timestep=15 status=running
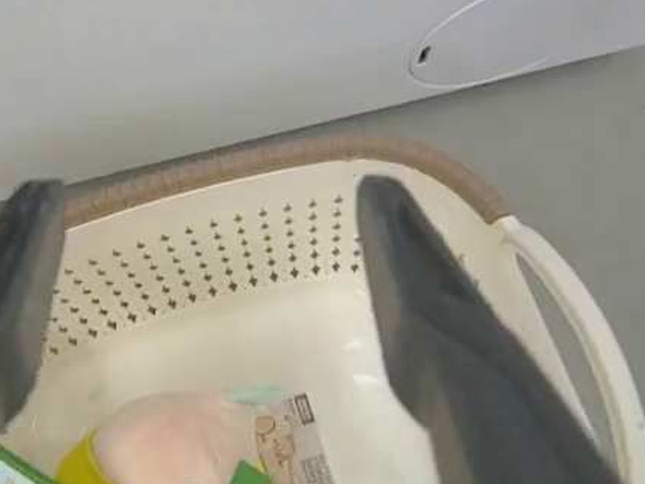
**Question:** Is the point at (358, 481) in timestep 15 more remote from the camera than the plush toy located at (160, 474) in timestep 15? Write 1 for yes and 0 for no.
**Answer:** 1

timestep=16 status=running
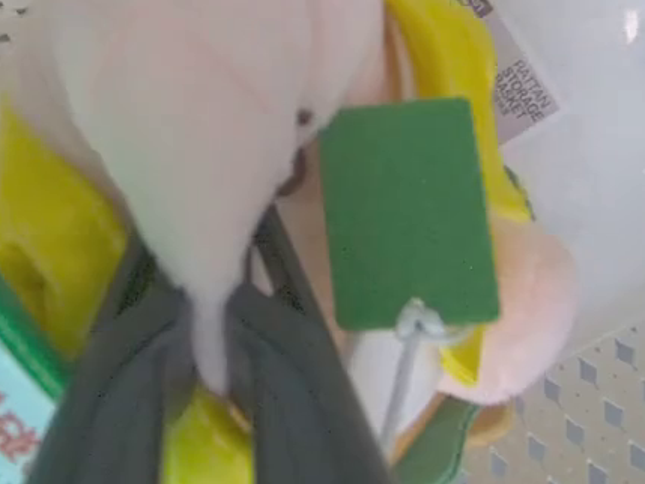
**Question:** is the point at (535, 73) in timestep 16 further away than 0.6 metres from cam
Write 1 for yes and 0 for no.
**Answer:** 0

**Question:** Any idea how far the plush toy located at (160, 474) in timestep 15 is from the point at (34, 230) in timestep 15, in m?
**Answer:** 0.218 metres

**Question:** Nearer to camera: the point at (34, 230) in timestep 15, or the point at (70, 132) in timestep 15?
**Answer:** The point at (34, 230) in timestep 15

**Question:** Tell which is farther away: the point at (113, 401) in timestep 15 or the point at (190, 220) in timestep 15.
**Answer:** The point at (113, 401) in timestep 15

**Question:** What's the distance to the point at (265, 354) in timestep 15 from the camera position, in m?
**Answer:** 0.450 metres

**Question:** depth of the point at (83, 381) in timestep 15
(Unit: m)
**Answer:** 0.440 metres

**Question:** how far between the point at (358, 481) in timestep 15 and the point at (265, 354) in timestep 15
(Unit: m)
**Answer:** 0.087 metres

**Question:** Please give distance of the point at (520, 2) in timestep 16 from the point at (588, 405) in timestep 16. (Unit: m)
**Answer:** 0.125 metres

